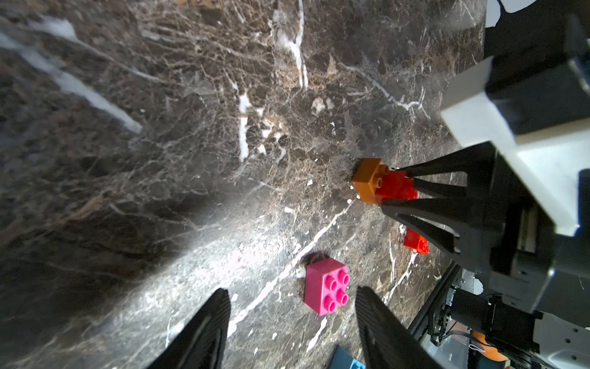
If you stretched a string from the spot at 57,65 straight to the spot at 475,160, how long would it be? Give it in cm. 24.6cm
I want to know how far the spot at 475,160 is from the camera. Give it in cm. 15.7cm
Depth estimate for the spot at 373,200, please. Give it in cm. 20.8cm
Range to the spot at 270,222? Give it in cm. 15.0cm
What's the depth to the spot at 409,76? Give it in cm. 27.1cm
What's the distance from my viewpoint to the spot at 348,263? Give it in cm. 21.7cm
From the camera, how far is the spot at 389,187? Give it in cm. 19.7cm
